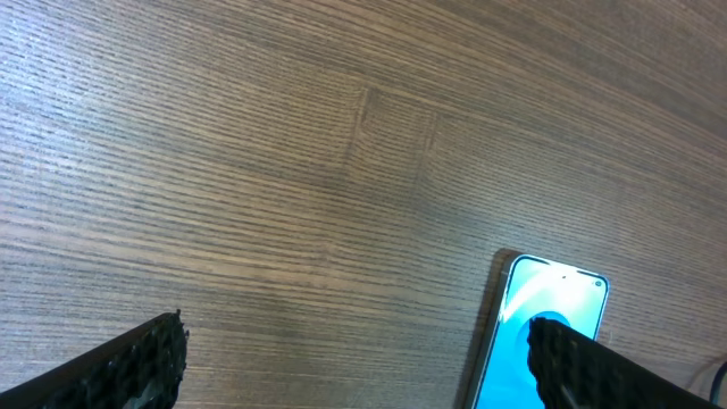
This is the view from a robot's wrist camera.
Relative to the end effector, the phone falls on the right.
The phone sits 20 cm from the camera.
